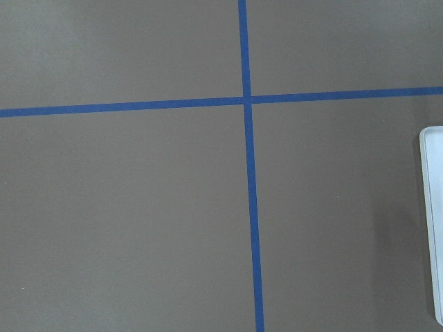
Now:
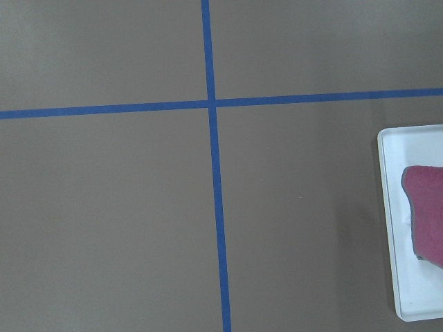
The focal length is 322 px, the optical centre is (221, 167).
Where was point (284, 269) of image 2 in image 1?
[319, 269]
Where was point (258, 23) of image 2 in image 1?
[295, 18]
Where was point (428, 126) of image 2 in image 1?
out of view
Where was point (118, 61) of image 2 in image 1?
[154, 58]
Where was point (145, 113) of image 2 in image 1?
[180, 110]
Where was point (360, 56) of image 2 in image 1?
[401, 51]
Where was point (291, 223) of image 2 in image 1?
[327, 222]
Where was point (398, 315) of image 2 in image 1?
[438, 321]
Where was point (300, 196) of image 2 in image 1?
[337, 195]
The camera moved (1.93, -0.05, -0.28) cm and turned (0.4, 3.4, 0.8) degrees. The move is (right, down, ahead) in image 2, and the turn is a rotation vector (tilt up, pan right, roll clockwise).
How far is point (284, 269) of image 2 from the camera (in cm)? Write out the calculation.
Same point in image 1: (319, 269)
Lens distortion: small
With the camera's turn undone = (319, 269) rotated by (-0.4, -3.4, -0.8) degrees = (300, 269)
Shift in x = 300 - 284 = 16 px
Pixels from centre = 300 - 221 = 79 px
Depth = (focal length * move right - pixels from centre * move ahead) / shift = (322 * 1.93 - 79 * (-0.28)) / 16 = (621.46 - (-22.12)) / 16 = 643.58 / 16 = 40.2 cm
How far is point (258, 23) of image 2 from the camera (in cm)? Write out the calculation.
Same point in image 1: (295, 18)
Lens distortion: small
With the camera's turn undone = (295, 18) rotated by (-0.4, -3.4, -0.8) degrees = (273, 22)
Shift in x = 273 - 258 = 15 px
Pixels from centre = 273 - 221 = 52 px
Depth = (focal length * move right - pixels from centre * move ahead) / shift = (322 * 1.93 - 52 * (-0.28)) / 15 = (621.46 - (-14.56)) / 15 = 636.02 / 15 = 42.4 cm
